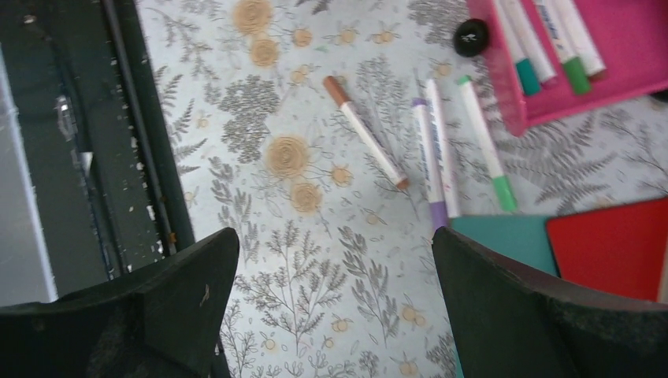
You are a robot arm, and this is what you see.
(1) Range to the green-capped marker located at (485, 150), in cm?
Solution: About 29.3 centimeters
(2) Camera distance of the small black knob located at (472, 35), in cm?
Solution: About 27.4 centimeters
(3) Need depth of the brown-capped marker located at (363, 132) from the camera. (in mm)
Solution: About 308 millimeters
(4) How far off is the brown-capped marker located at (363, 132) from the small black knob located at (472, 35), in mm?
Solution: About 117 millimeters
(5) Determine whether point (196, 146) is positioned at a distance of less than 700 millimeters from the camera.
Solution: Yes
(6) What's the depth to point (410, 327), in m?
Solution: About 0.298 meters
